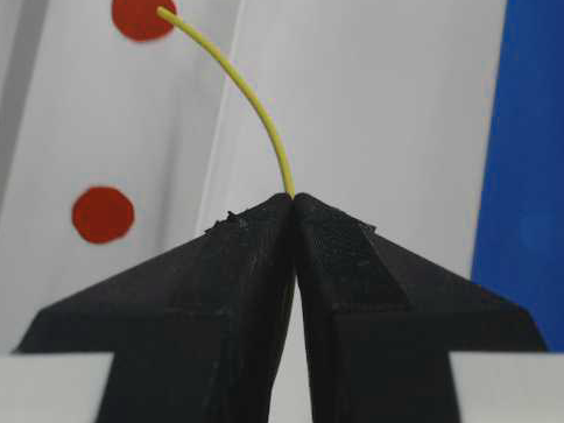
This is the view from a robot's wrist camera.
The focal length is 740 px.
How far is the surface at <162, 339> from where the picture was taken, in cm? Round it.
7 cm

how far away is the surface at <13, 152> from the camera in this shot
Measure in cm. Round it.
21 cm

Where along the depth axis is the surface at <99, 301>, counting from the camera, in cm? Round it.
8 cm

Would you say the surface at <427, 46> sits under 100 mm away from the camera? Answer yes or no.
No

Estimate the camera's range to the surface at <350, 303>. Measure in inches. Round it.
3 in

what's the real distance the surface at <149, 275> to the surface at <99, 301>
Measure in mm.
12 mm

